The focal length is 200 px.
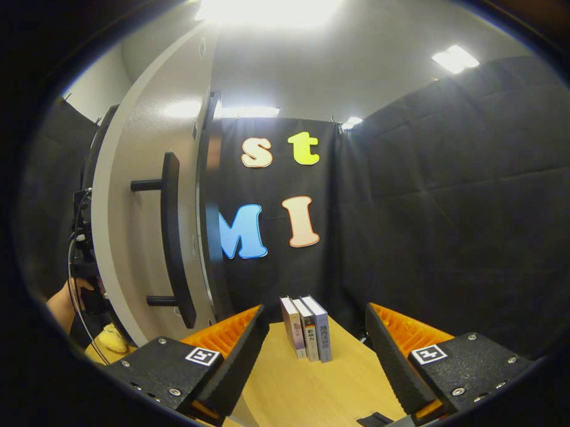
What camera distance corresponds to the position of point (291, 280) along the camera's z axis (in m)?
0.94

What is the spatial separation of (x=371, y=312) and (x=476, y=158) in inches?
28.51

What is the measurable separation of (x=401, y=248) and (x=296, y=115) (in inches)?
106.32

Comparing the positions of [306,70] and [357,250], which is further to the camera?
[306,70]

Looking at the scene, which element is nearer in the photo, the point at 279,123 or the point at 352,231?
the point at 352,231

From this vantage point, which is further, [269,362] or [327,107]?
[327,107]

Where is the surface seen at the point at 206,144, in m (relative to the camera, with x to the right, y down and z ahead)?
(-0.192, -0.184, 0.419)

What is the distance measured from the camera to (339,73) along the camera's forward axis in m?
1.64

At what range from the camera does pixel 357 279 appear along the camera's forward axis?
902 millimetres

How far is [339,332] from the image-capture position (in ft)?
2.14

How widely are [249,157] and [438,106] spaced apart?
99.9 centimetres

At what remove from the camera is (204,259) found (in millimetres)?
405

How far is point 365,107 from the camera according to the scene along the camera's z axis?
2195mm

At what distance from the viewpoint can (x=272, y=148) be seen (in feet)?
3.59

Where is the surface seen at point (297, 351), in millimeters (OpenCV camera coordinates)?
(16, 503, 488)

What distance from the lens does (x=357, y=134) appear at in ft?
3.37

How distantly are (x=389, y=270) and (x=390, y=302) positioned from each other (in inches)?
6.83
